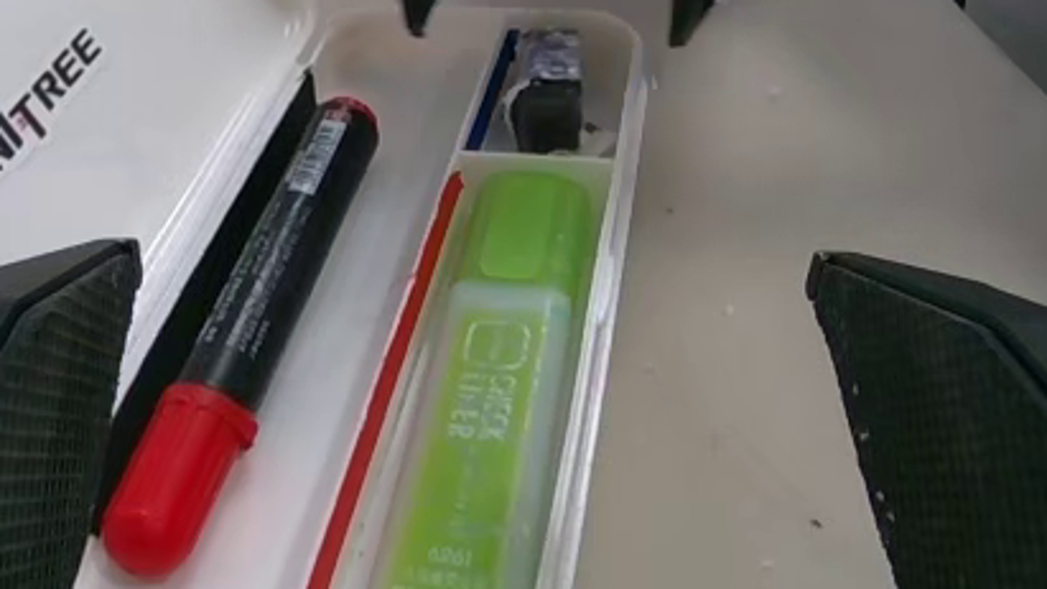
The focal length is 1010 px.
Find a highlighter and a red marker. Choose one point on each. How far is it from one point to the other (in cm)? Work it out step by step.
Highlighter: pixel (490, 427), depth ≈ 18.1 cm
Red marker: pixel (250, 327), depth ≈ 20.3 cm
Gap across the image ≈ 4.9 cm
Depth gap = 20.3 - 18.1 = 2.2 cm
Total distance = sqrt(gap across the image^2 + depth gap^2) = sqrt(4.9^2 + 2.2^2) = 5.4 cm
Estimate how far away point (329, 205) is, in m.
0.232
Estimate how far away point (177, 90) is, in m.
0.234
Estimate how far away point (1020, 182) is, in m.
0.228
